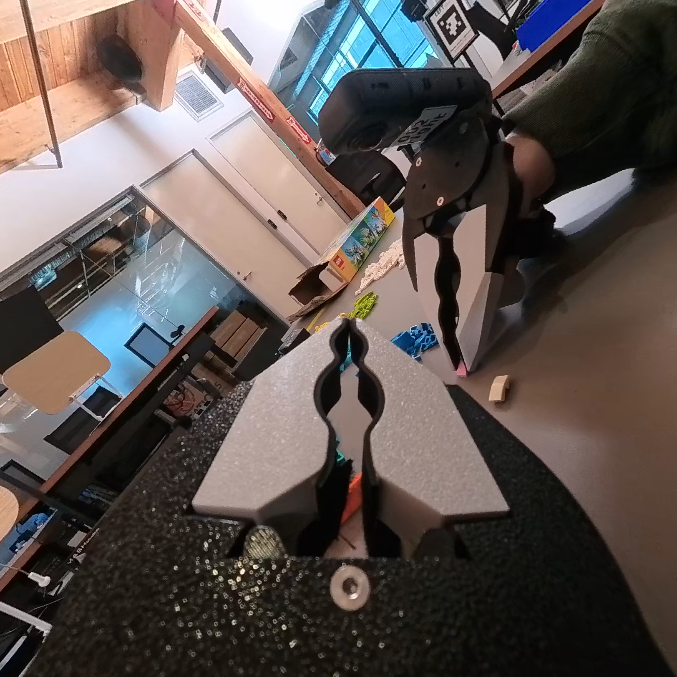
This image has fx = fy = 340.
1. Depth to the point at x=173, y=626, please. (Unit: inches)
1.7 inches
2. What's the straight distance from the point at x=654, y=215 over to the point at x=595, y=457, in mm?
164 millimetres
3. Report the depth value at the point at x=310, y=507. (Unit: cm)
7.0 centimetres
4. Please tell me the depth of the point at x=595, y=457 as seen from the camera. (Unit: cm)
13.1 centimetres
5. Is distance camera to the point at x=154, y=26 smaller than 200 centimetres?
no
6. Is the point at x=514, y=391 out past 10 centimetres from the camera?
yes
